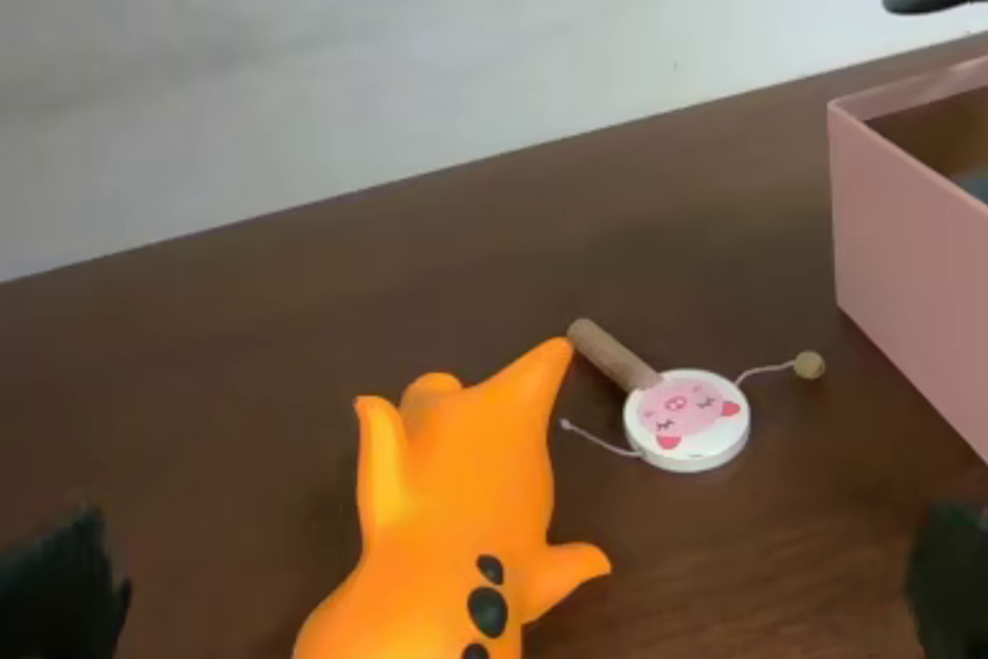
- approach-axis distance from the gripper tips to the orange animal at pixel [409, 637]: 0.076 metres
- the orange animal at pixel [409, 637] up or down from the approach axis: down
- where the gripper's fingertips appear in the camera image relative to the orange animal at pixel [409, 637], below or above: above
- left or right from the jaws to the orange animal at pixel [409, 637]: left
